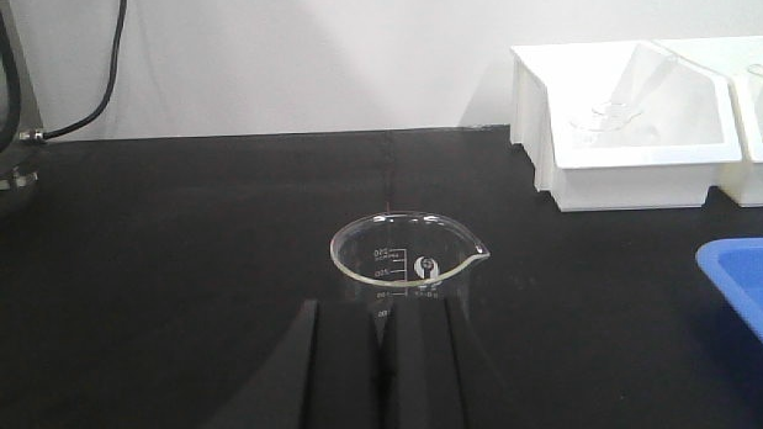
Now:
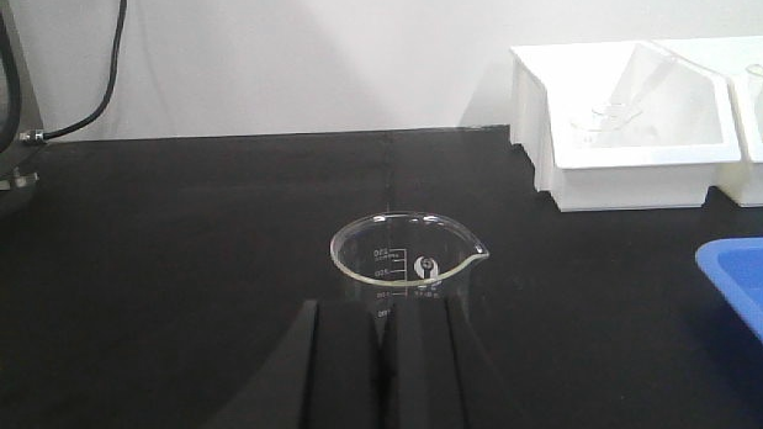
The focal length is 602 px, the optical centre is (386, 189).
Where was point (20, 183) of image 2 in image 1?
[19, 182]
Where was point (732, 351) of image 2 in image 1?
[733, 352]
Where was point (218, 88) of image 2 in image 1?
[218, 87]
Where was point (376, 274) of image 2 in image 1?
[376, 274]
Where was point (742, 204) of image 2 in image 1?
[743, 204]
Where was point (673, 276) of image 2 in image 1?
[674, 276]
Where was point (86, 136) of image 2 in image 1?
[86, 135]
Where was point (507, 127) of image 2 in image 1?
[507, 127]
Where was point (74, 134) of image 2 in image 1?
[73, 134]
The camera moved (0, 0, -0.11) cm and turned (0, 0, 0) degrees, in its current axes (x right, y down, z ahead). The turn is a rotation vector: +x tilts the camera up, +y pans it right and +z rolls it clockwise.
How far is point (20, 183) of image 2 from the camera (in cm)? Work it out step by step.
Match in image 1: (19, 182)
Lens distortion: small
With the camera's turn undone = (19, 182) rotated by (0, 0, 0) degrees = (19, 182)
Disparity in x = 19 - 20 = -1 px, too small to triangulate
Estimated depth ~ 66.7 cm
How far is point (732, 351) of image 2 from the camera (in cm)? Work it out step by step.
Match in image 1: (733, 352)
Lens distortion: small
With the camera's turn undone = (733, 352) rotated by (0, 0, 0) degrees = (733, 352)
Disparity in x = 733 - 732 = 1 px, too small to triangulate
Estimated depth ~ 38.1 cm
